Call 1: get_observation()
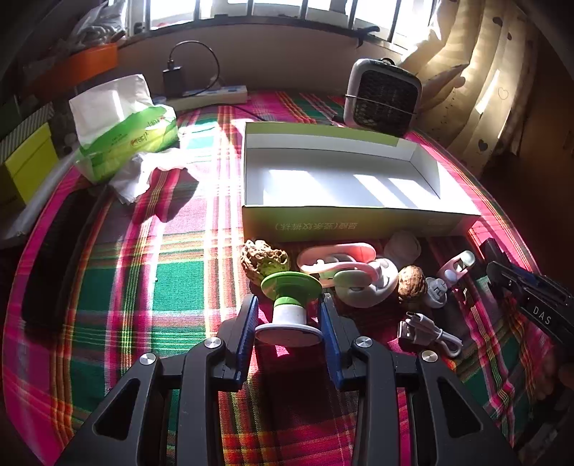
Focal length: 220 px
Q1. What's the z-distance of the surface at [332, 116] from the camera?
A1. It's roughly 36.3 cm from the lens.

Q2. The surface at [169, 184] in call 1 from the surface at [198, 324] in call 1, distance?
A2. Straight line: 14.4 cm.

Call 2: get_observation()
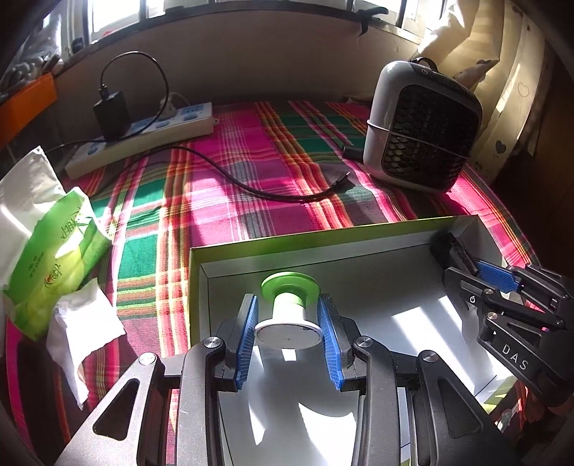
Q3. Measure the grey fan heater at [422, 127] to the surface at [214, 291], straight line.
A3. Around 21.3 cm.

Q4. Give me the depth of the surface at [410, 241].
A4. Maybe 15.3 cm.

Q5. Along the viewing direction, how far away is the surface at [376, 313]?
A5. 13.2 cm from the camera.

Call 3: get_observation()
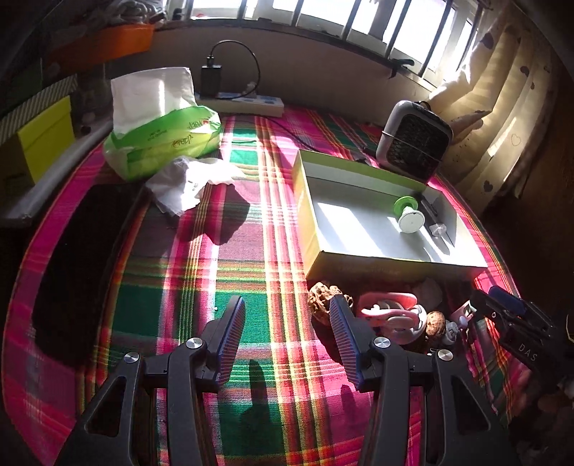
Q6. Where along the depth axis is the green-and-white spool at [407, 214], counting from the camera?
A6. Somewhere near 22.2 cm.

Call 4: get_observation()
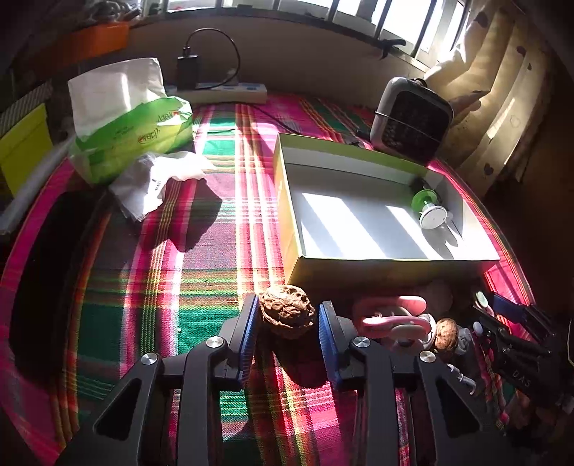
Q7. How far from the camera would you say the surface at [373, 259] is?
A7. 11.6 cm.

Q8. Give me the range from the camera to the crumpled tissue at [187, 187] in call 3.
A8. Roughly 18.5 cm from the viewpoint.

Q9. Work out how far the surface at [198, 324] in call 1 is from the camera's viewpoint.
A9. The camera is 11.9 cm from the surface at [198, 324] in call 1.

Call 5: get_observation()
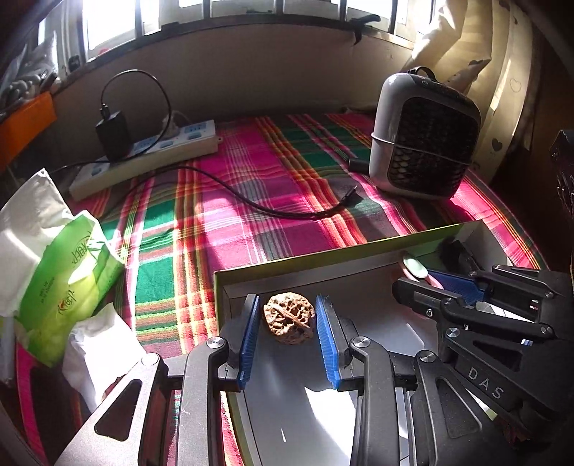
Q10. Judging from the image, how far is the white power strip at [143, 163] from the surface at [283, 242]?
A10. 22.5 cm or so.

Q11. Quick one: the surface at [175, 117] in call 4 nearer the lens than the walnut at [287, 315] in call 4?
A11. no

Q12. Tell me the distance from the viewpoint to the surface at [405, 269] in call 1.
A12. Estimated at 13.2 cm.

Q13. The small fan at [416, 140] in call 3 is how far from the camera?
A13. Close to 28.3 cm.

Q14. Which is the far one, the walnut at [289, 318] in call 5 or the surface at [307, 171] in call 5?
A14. It would be the surface at [307, 171] in call 5.

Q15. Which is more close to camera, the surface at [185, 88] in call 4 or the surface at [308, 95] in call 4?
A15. It looks like the surface at [185, 88] in call 4 is nearer.

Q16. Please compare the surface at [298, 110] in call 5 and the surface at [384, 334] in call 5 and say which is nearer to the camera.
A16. It's the surface at [384, 334] in call 5.

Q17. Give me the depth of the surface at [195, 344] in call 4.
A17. It's 10.6 cm away.

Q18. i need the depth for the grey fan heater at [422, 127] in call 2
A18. 14.9 cm or so.

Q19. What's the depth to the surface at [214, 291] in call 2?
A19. Maybe 13.3 cm.

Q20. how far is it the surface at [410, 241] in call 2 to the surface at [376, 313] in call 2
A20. Just about 6.4 cm.

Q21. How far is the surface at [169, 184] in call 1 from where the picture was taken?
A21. Approximately 19.2 cm.

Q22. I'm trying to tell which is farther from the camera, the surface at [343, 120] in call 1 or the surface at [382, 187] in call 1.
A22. The surface at [343, 120] in call 1 is the more distant one.

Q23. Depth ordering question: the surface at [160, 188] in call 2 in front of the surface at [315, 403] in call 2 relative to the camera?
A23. no

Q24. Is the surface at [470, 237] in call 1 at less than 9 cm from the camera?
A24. no

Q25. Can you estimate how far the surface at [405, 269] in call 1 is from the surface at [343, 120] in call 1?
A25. Just about 28.3 cm.

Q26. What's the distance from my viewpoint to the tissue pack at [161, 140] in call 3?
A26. That's 19.2 cm.

